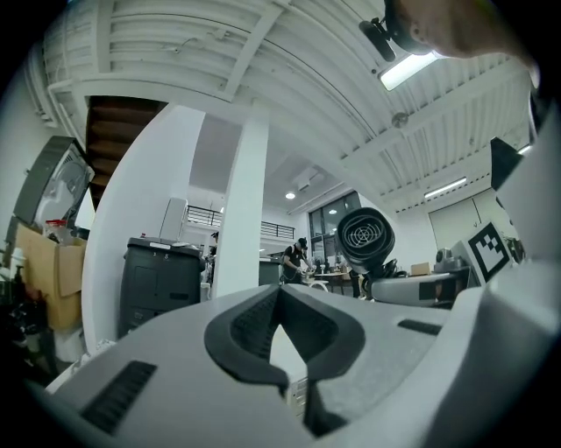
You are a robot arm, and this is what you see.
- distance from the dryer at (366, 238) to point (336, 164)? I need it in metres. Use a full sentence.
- The real-world distance between the dryer at (366, 238) and point (336, 164) is approximately 2.00 meters.
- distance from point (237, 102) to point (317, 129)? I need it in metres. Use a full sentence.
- The real-world distance between point (237, 102) and point (317, 129) is approximately 1.04 meters.
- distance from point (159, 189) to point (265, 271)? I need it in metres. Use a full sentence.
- The real-world distance between point (159, 189) and point (265, 271) is approximately 1.57 meters.
